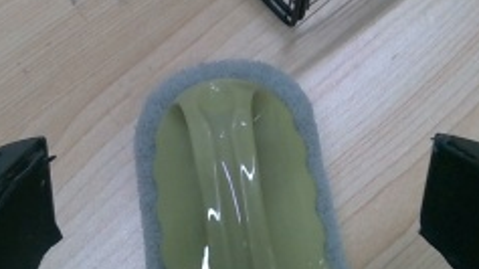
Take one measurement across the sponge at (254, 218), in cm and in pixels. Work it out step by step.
Real span ≈ 7.9 cm
Edge pixels: (144, 231), (331, 210)
Span in the image = √((331 − 144)² + (231 − 210)²) = 188 px
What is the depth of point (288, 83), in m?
0.191
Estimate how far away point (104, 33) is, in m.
0.232
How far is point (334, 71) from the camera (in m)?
0.210
